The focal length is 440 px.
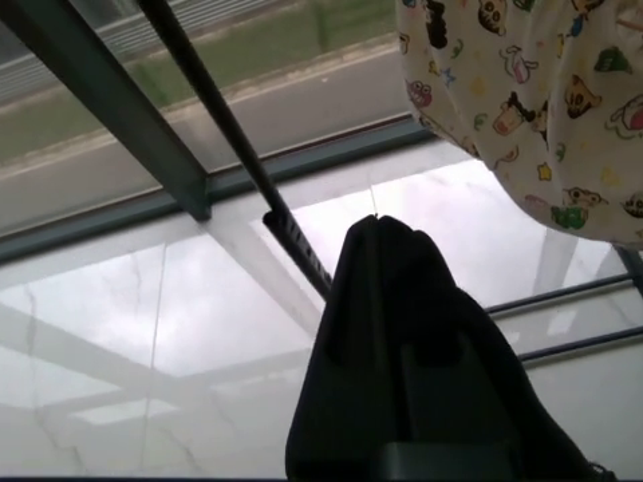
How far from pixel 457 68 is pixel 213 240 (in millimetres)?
1162

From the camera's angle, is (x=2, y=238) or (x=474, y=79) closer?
(x=474, y=79)

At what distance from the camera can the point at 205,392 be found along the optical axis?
1.245m

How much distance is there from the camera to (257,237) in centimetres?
147.2

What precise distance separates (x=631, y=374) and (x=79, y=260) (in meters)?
1.776

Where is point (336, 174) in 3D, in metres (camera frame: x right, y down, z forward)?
(0.056, -0.235, 1.562)

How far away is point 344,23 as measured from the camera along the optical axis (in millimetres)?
1267

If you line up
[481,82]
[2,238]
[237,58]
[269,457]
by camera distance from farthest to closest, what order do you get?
[2,238] > [237,58] > [269,457] > [481,82]

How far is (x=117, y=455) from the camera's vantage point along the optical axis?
1.222m

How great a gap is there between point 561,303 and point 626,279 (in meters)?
0.173

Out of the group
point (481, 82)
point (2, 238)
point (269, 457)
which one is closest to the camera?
point (481, 82)

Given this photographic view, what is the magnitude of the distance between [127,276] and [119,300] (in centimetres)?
8.9

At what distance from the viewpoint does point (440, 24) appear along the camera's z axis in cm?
47.6

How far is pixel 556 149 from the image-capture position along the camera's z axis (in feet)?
1.556

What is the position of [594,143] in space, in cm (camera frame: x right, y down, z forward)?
(29.9, -10.7, 46.6)

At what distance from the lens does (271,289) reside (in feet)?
4.465

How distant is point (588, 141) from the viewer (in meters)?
0.468

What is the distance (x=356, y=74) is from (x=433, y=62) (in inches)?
37.12

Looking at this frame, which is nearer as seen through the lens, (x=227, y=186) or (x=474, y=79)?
(x=474, y=79)

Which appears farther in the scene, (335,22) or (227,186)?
(227,186)

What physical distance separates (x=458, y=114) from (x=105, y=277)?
1.417m

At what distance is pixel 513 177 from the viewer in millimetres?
558

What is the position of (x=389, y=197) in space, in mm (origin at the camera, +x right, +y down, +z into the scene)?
(225, -144, 1446)
